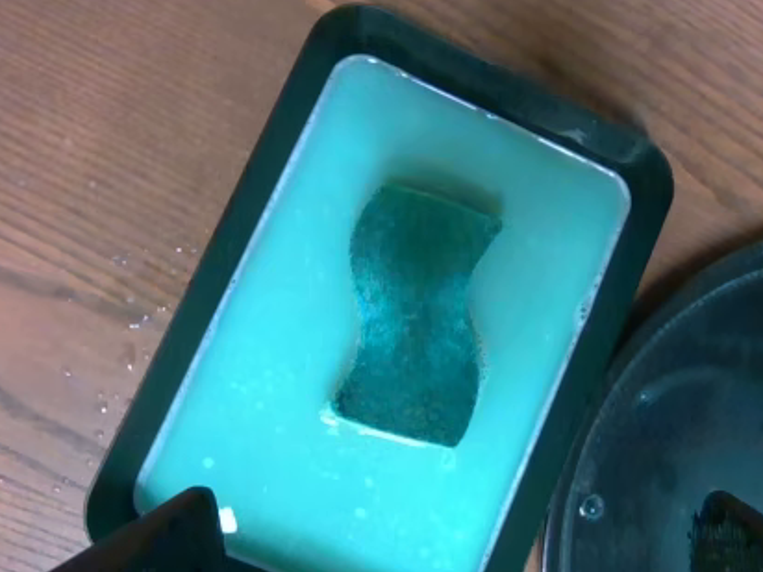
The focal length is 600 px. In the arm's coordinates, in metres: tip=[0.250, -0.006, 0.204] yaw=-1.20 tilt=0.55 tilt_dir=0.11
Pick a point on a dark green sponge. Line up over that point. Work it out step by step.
Dark green sponge: pixel (423, 237)
Going straight down, the gripper lands at: (392, 411)
Offset right in the image ~ 0.014 m
Offset up in the image ~ 0.082 m
Image right, in the arm's axes = (cos(yaw), sin(yaw)) = (cos(-1.20), sin(-1.20)) = (0.362, -0.932)
Image up, in the arm's axes = (-sin(yaw), cos(yaw)) = (0.932, 0.362)
Move = offset right * image right + offset up * image up = 0.014 * (0.362, -0.932) + 0.082 * (0.932, 0.362) = (0.081, 0.017) m
New position = tip + move = (0.250, -0.006) + (0.081, 0.017) = (0.331, 0.011) m
Distance to move = sqrt(0.081**2 + 0.017**2) = 0.083 m
Lined up before the move (within 0.02 m)? 0.083 >= 0.02, so no
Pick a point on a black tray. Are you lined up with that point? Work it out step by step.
Black tray: pixel (747, 408)
Going straight down, the gripper lands at: (392, 411)
Offset right in the image ~ 0.195 m
Offset up in the image ~ -0.001 m
Image right, in the arm's axes = (cos(yaw), sin(yaw)) = (cos(-1.20), sin(-1.20)) = (0.362, -0.932)
Image up, in the arm's axes = (-sin(yaw), cos(yaw)) = (0.932, 0.362)
Move = offset right * image right + offset up * image up = 0.195 * (0.362, -0.932) + (-0.001) * (0.932, 0.362) = (0.070, -0.182) m
New position = tip + move = (0.250, -0.006) + (0.070, -0.182) = (0.320, -0.188) m
Distance to move = sqrt(0.070**2 + (-0.182)**2) = 0.195 m
Lined up (within 0.02 m)? 0.195 >= 0.02, so no
